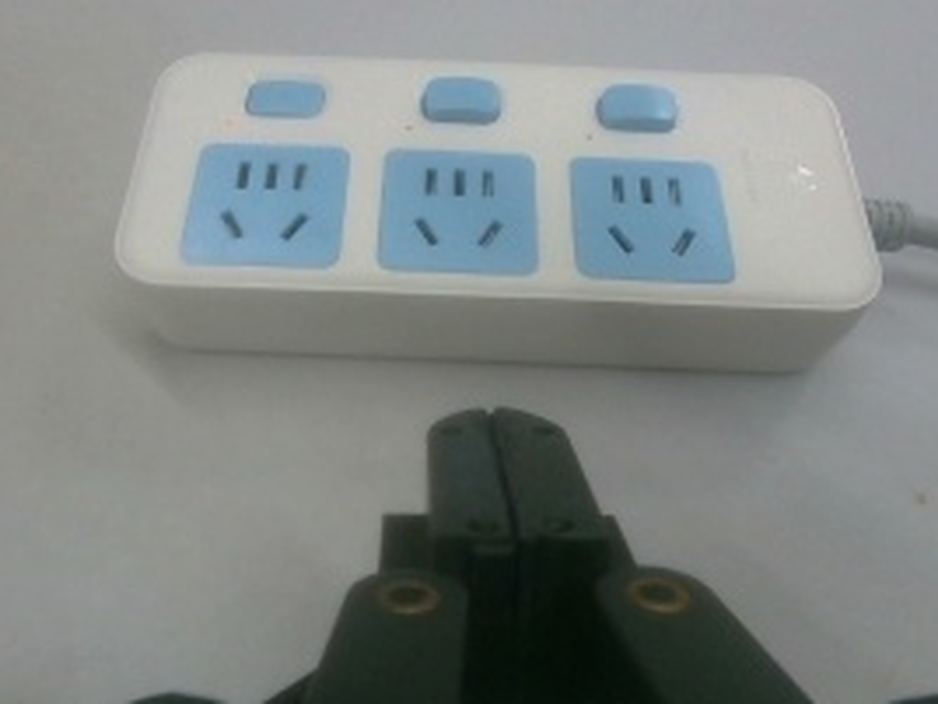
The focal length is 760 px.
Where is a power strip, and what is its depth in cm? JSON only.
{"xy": [495, 211], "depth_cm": 16.7}
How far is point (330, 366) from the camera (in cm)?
18.4
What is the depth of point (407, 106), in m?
0.181
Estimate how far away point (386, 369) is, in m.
0.183
